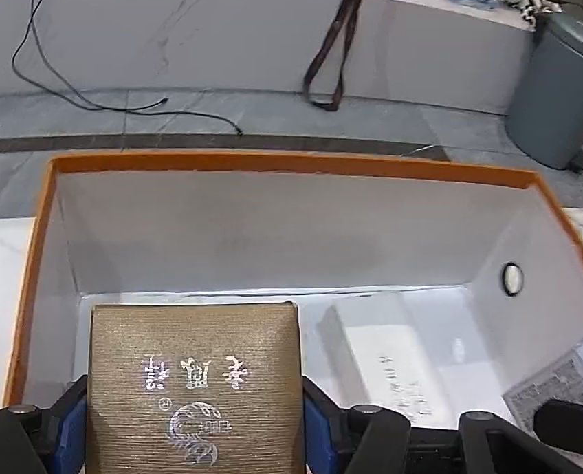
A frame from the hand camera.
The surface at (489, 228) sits 331 mm from the camera.
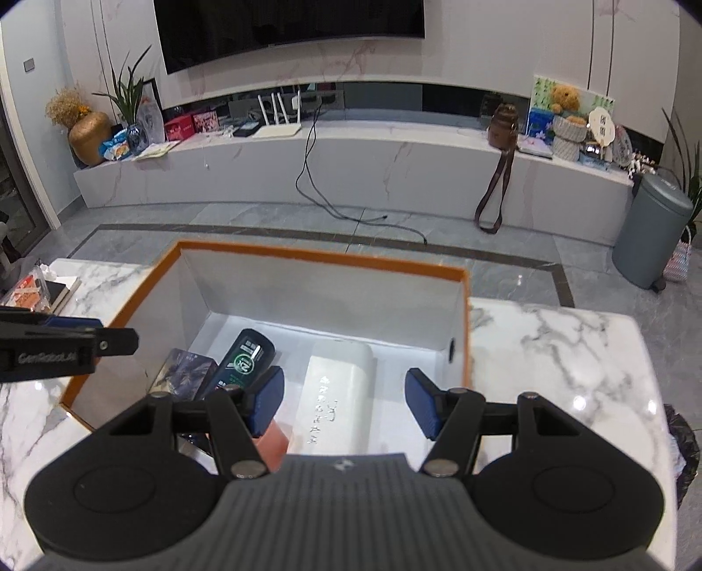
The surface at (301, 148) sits 1170 mm from the camera.
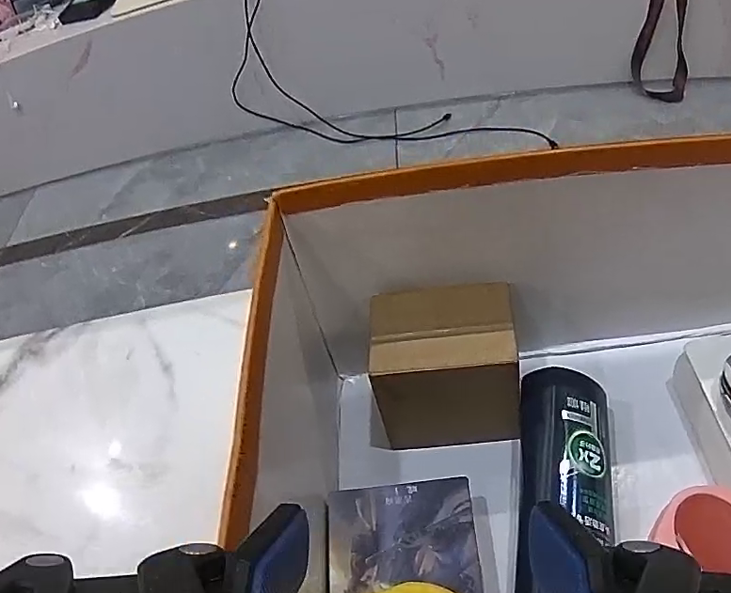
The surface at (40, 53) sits 1161 mm from the camera.
